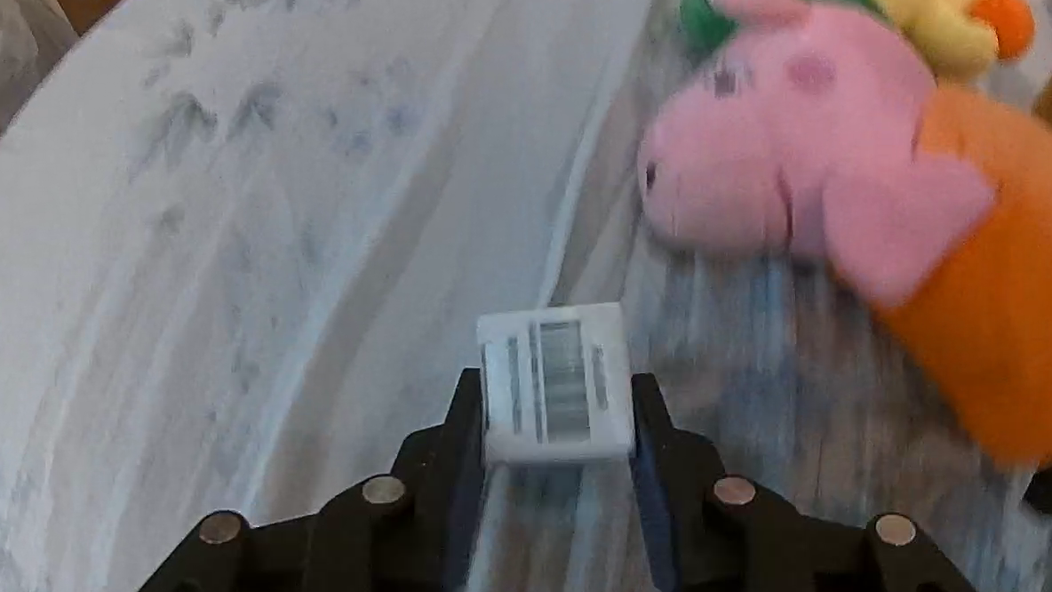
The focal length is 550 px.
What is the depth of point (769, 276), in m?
0.18
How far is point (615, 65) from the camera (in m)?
0.24
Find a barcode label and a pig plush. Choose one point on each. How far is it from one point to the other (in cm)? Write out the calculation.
Barcode label: pixel (561, 339), depth ≈ 11.1 cm
Pig plush: pixel (986, 235), depth ≈ 11.5 cm
Gap in the image plane ≈ 11.9 cm
Depth gap = 11.5 - 11.1 = 0.4 cm
Straight-line distance = √(gap in the image plane² + depth gap²) = √(11.9² + 0.4²) = 11.9 cm
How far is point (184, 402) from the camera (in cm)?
15.6
